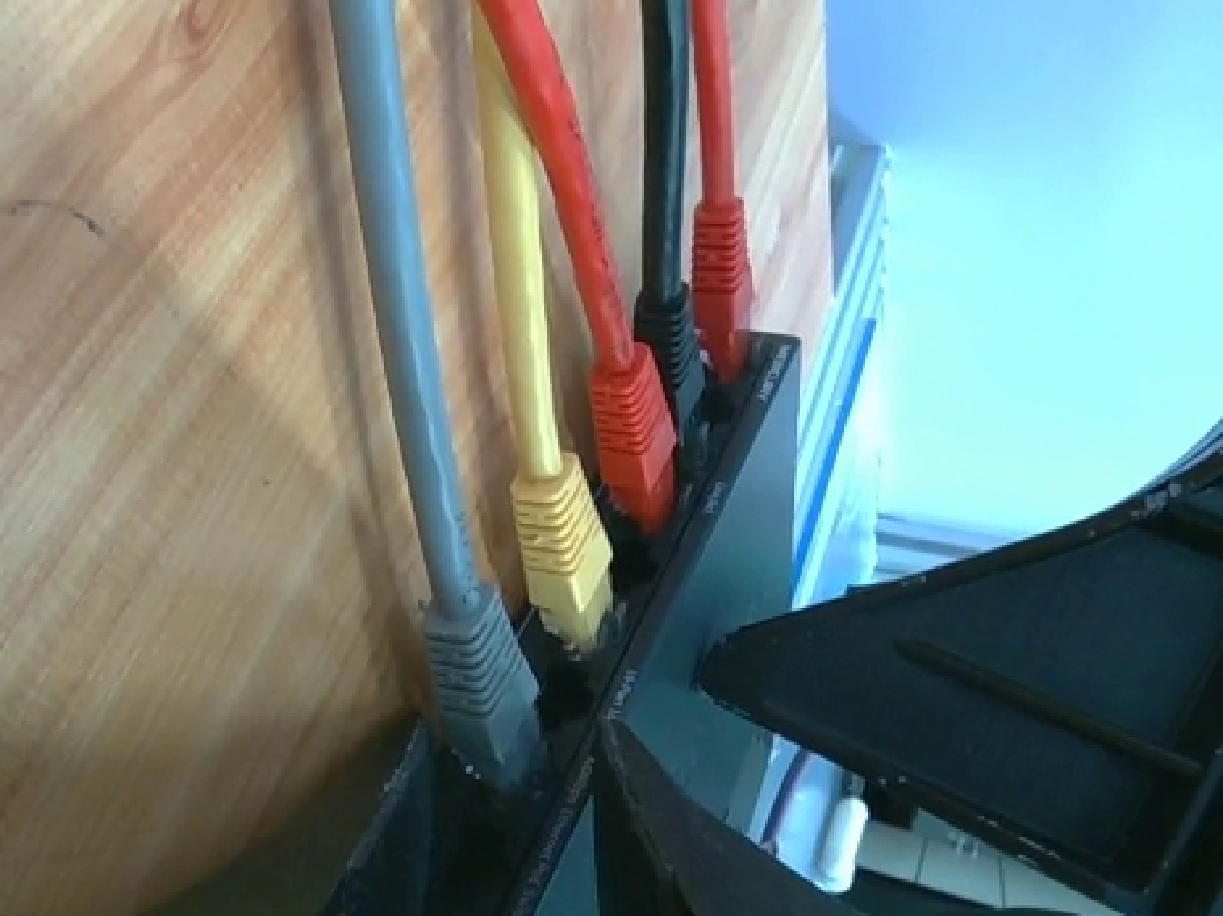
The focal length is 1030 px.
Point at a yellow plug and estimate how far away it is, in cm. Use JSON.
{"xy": [564, 543], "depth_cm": 14.8}
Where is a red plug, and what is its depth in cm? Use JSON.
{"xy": [629, 406], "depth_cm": 16.1}
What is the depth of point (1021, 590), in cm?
17.2
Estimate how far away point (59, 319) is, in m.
0.082
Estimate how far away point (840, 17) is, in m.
0.356
